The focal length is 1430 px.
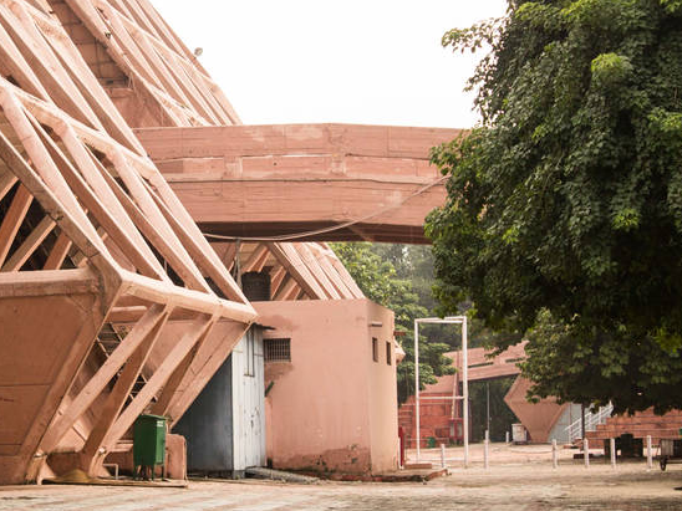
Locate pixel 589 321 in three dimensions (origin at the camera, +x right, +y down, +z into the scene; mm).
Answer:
(3076, 826, 18121)

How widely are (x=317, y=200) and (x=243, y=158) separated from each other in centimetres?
194

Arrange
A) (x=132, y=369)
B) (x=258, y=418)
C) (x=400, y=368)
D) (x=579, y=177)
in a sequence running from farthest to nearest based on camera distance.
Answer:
(x=400, y=368), (x=258, y=418), (x=132, y=369), (x=579, y=177)

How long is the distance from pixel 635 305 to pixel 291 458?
16914mm

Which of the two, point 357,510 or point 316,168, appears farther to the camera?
point 316,168

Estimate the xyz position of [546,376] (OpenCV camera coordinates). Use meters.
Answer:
(5.85, 3.45, 41.39)

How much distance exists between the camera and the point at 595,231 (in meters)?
15.9

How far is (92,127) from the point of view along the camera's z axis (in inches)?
1017

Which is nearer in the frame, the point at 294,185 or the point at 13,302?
the point at 13,302

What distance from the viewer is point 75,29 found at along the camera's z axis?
38029 millimetres

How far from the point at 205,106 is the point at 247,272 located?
6.74 metres

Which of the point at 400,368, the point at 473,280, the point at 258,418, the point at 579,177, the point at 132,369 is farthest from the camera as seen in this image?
the point at 400,368

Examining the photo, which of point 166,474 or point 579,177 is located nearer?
point 579,177

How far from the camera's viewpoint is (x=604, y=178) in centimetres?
1597

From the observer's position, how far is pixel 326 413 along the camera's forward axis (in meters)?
33.0

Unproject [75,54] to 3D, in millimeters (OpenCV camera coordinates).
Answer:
(-5625, -4279, 30188)

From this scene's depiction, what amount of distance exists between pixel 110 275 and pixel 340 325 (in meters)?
13.3

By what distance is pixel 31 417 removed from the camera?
70.0ft

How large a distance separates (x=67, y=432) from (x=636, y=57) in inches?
462

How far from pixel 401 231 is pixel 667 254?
16985 mm

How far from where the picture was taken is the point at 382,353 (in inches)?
1370

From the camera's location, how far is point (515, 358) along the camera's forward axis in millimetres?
70201

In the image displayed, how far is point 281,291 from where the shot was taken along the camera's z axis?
41278 mm
